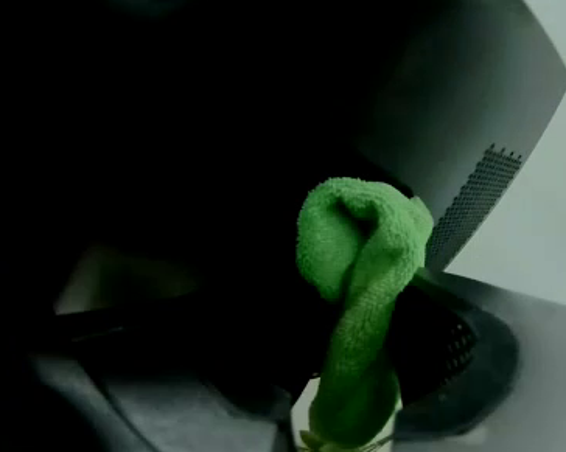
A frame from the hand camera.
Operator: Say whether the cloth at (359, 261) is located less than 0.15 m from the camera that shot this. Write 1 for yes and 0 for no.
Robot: 1
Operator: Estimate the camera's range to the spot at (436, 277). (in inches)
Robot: 2.9 in
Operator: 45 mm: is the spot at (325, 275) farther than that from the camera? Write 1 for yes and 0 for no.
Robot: 1
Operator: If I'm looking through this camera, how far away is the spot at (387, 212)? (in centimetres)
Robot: 7.5 cm
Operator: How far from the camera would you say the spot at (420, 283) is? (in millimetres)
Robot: 72 mm
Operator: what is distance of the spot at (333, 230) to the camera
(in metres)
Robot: 0.086 m
